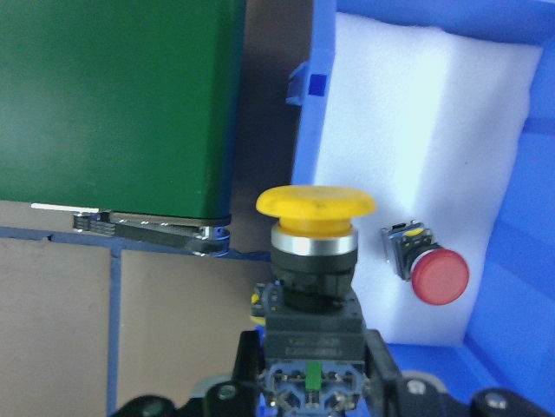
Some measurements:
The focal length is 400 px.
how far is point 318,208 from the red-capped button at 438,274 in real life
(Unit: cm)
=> Estimated: 15.7 cm.
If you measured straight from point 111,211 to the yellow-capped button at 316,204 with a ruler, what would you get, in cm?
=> Roughly 19.5 cm in a straight line.
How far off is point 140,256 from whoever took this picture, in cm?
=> That's 35.7 cm.
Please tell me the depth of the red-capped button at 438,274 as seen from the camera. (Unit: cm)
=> 25.7 cm from the camera.
